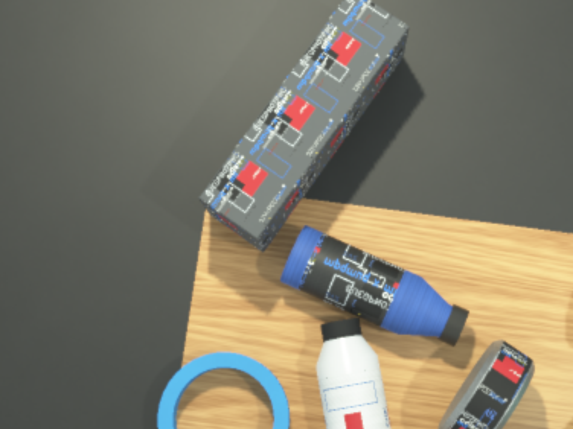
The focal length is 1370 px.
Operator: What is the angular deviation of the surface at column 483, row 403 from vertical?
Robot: 81°
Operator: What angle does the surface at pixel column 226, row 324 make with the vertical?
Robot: 90°
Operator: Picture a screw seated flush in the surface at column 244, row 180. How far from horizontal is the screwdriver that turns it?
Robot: 90°
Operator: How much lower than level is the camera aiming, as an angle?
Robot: 82°
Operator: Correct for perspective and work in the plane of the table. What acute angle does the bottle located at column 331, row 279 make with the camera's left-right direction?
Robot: 24°
